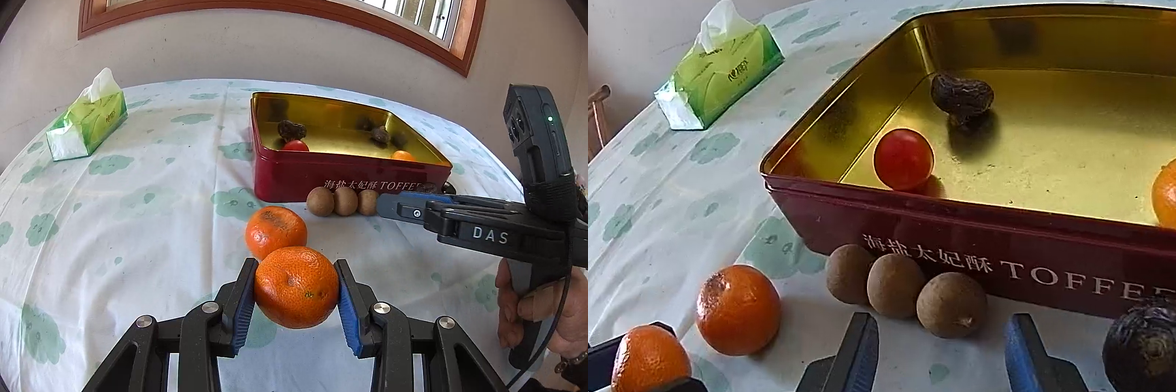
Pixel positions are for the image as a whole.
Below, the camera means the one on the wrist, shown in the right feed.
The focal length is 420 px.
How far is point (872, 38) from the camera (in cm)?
41.7
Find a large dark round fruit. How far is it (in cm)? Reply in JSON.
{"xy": [1161, 359], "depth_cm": 10.5}
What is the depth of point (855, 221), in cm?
16.8
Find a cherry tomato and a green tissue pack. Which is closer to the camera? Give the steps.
Cherry tomato: at (902, 158), depth ≈ 20.7 cm
Green tissue pack: at (721, 74), depth ≈ 37.8 cm
Depths: 20.7 < 37.8
Closer: cherry tomato
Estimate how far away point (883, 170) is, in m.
0.212
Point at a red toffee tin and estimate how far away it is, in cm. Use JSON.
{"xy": [1079, 260], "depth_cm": 12.6}
